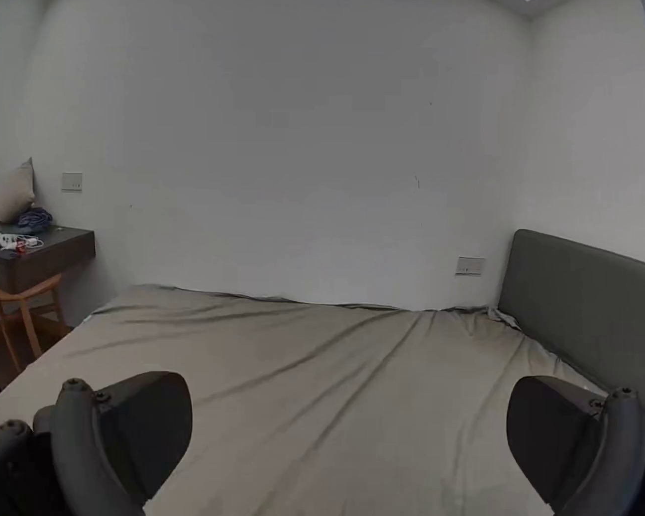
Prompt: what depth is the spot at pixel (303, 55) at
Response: ~42.2 in.

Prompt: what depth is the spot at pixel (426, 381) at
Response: ~32.5 in.

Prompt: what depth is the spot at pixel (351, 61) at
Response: ~42.9 in.

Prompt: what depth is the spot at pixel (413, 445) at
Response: ~22.6 in.

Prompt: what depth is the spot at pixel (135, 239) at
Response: ~48.7 in.

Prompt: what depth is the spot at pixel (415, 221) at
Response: ~51.4 in.

